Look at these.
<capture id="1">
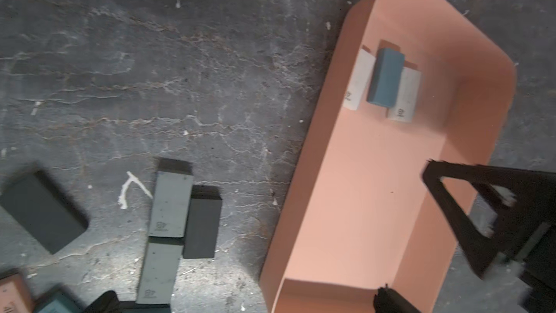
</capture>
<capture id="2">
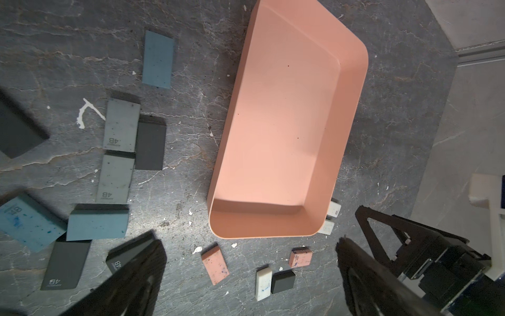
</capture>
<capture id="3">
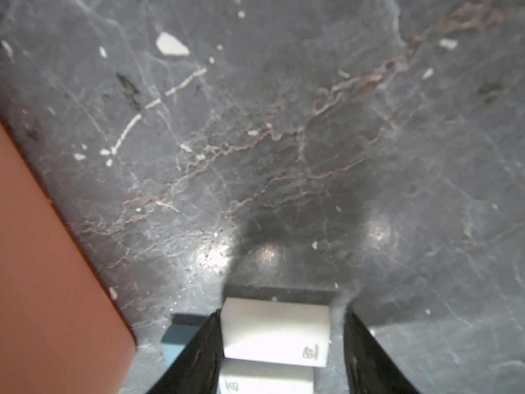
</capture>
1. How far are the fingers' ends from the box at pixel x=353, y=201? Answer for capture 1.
0.182 metres.
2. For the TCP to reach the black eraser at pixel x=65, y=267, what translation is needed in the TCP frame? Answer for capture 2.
Left 0.170 metres, down 0.073 metres and forward 0.037 metres.
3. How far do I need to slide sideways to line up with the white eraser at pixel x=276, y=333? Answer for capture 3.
Left 0.005 metres.
